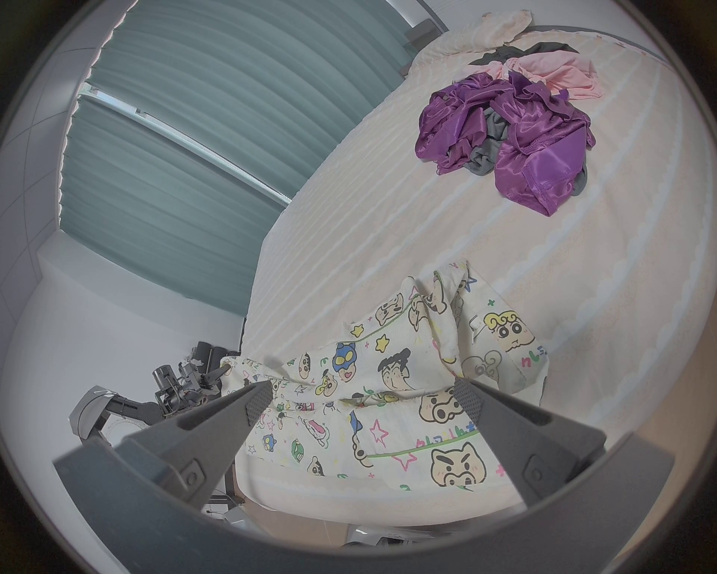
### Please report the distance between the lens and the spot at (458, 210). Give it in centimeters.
around 24.8cm

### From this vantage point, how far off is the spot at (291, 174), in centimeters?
around 138.0cm

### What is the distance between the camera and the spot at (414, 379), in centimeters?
around 16.5cm

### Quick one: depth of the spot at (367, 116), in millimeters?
around 905mm

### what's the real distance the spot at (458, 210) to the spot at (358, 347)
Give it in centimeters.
around 24.0cm

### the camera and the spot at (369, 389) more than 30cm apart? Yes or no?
no

